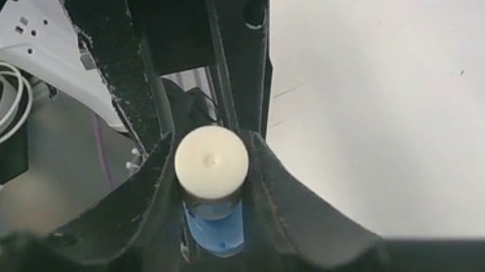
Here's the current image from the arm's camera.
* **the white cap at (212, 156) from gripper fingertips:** 35 millimetres
